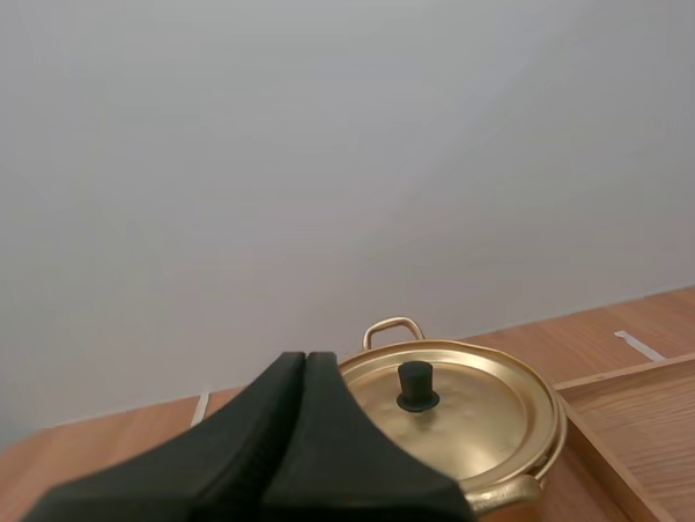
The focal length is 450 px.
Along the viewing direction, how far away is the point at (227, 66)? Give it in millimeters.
403
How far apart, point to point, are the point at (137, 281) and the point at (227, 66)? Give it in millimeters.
229
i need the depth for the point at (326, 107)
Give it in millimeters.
423
